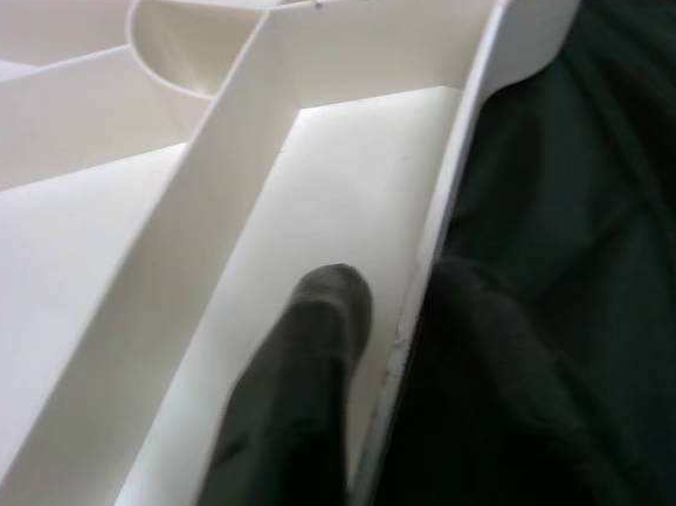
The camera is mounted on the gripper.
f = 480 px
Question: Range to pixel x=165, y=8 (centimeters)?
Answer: About 15.9 cm from the camera.

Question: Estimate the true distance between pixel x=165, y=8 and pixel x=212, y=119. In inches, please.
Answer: roughly 2.3 in

